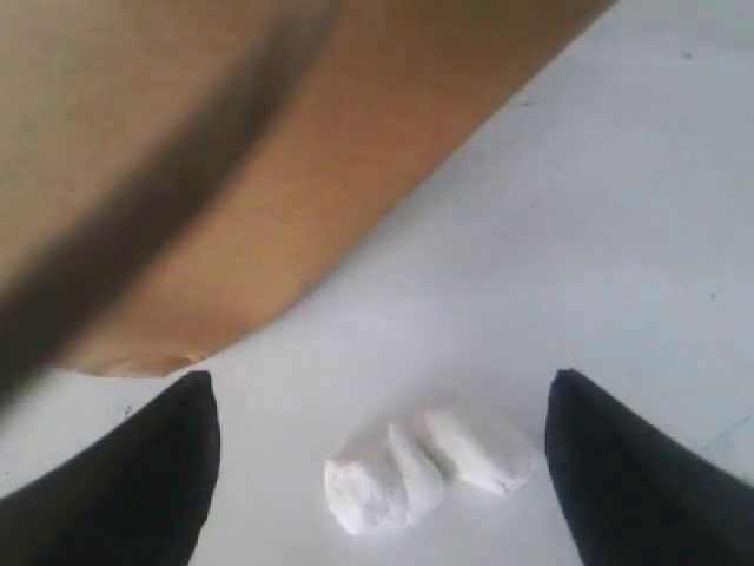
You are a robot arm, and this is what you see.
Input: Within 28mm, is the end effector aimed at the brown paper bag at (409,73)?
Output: no
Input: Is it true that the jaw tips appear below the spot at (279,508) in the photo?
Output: No.
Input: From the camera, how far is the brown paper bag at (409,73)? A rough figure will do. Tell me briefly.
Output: Around 101mm.
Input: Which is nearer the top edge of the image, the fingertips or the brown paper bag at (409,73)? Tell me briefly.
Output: The brown paper bag at (409,73) is closer to the top edge than the fingertips.
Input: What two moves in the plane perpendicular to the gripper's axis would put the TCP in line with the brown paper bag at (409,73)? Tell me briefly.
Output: It's 4mm to the right and 66mm up.
